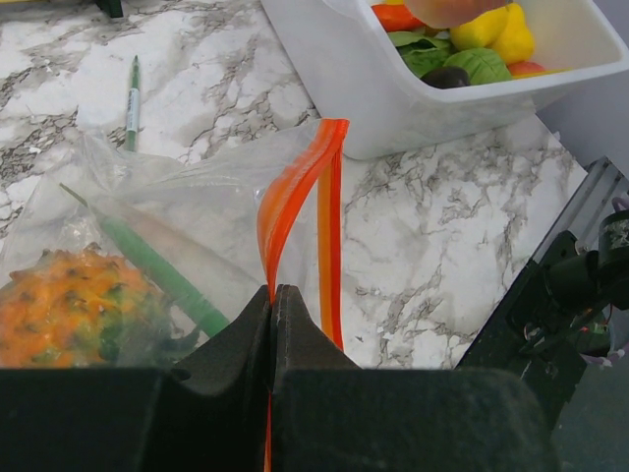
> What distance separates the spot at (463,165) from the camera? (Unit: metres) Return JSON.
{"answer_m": 0.568}
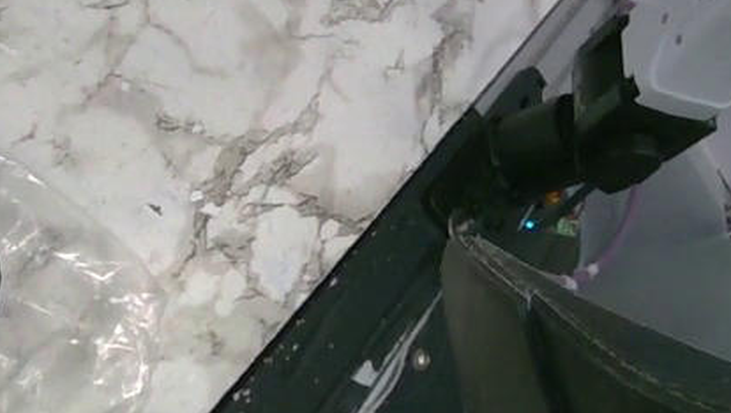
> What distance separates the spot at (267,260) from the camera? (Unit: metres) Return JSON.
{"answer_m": 0.414}
